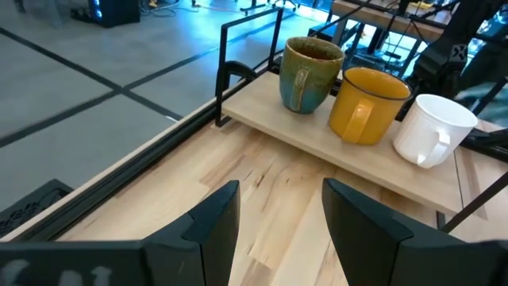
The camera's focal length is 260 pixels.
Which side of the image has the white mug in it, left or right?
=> right
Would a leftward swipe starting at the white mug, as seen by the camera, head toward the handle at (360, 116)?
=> yes
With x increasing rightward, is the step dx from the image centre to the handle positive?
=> yes
